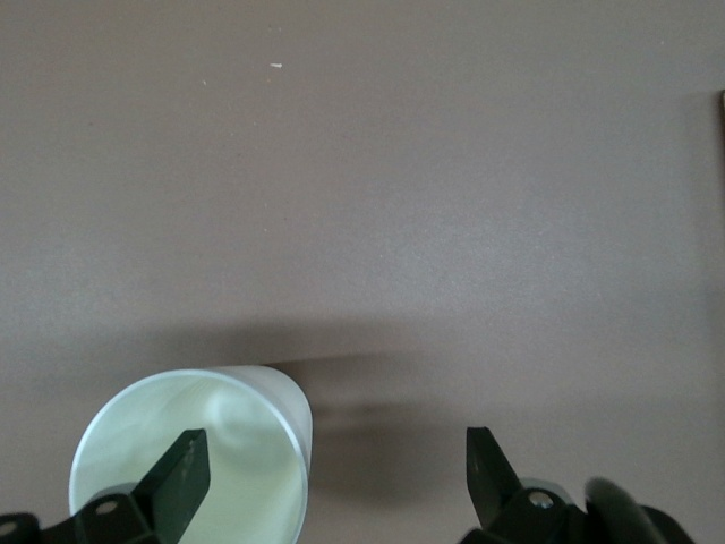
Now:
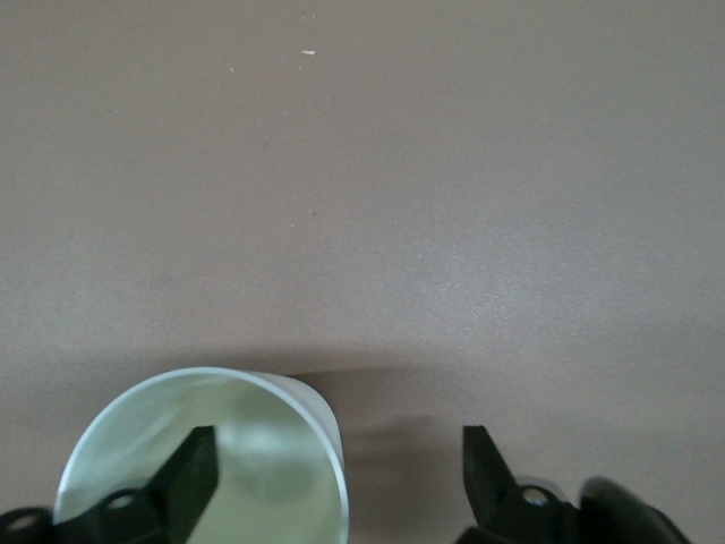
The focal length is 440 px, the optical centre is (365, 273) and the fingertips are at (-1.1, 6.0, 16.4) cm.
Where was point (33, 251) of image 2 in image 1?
[29, 257]
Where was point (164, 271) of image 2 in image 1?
[150, 273]
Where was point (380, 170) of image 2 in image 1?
[345, 177]
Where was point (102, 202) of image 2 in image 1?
[89, 210]
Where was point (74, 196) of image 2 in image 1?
[63, 205]
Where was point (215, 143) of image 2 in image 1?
[192, 153]
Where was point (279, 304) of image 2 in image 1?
[255, 301]
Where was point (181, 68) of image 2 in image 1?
[157, 82]
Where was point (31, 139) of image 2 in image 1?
[18, 152]
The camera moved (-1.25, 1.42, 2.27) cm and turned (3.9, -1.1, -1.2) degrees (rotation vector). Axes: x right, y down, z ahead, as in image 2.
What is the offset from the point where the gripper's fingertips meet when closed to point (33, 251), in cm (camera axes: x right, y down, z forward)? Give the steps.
Match in image 1: (29, 257)
Lens distortion: small
With the camera's turn undone = (29, 257) rotated by (-3.9, 1.1, 1.2) degrees = (42, 280)
Disparity in y = 280 - 251 = 29 px
Pixels from centre = 280 - 273 = 7 px
Depth = (focal length * move down - pixels from centre * move ahead) / disparity = (440 * 1.42 - 7 * 2.27) / 29 = (624.8 - 15.89) / 29 = 608.91 / 29 = 21.0 cm
Right of the camera ~ -16.0 cm
Down from the camera ~ -1.1 cm
Offset = (right, down, depth) - fingertips = (-16.0, -1.1, 21.0) - (-1.1, 6.0, 16.4) = (-14.9, -7.1, 4.6) cm
Between the fingers? no
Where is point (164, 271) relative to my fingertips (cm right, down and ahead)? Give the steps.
Match in image 1: (150, 273)
Lens distortion: small
With the camera's turn undone = (150, 273) rotated by (-3.9, 1.1, 1.2) degrees = (160, 298)
Disparity in y = 298 - 271 = 27 px
Pixels from centre = 298 - 273 = 25 px
Depth = (focal length * move down - pixels from centre * move ahead) / disparity = (440 * 1.42 - 25 * 2.27) / 27 = (624.8 - 56.75) / 27 = 568.05 / 27 = 21.0 cm
Right of the camera = (x - centre x) * depth / focal length = (164 - 365) * 21.0 / 440 = -9.6 cm
Down from the camera = (y - centre y) * depth / focal length = (271 - 273) * 21.0 / 440 = -0.1 cm
Offset = (right, down, depth) - fingertips = (-9.6, -0.1, 21.0) - (-1.1, 6.0, 16.4) = (-8.5, -6.1, 4.6) cm
Between the fingers? no
